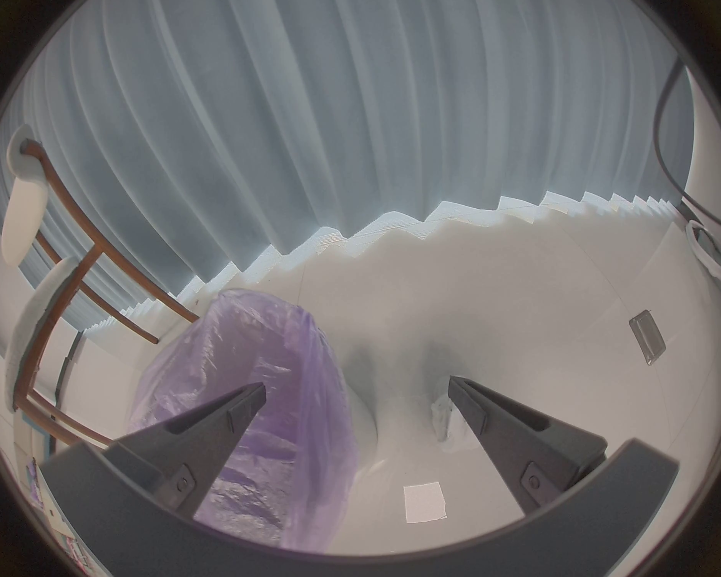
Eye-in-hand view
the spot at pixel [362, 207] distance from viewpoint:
0.530 meters
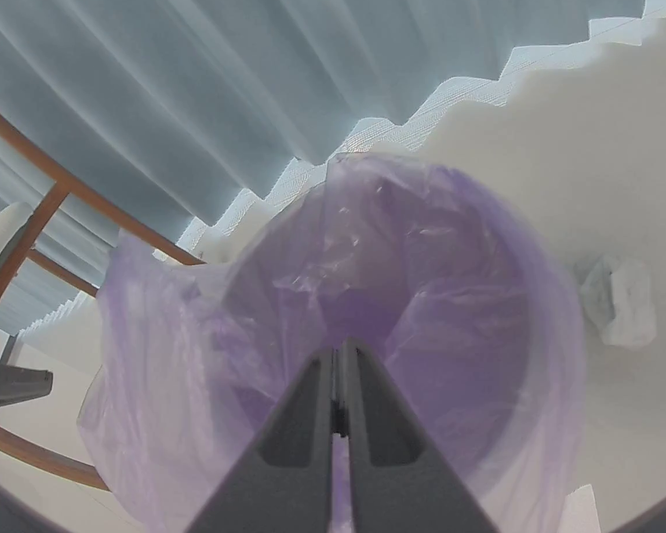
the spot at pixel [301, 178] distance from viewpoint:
0.631 meters
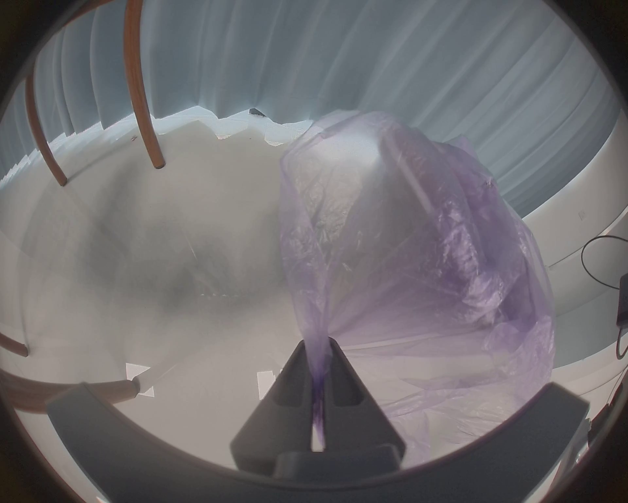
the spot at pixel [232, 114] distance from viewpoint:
0.378 meters
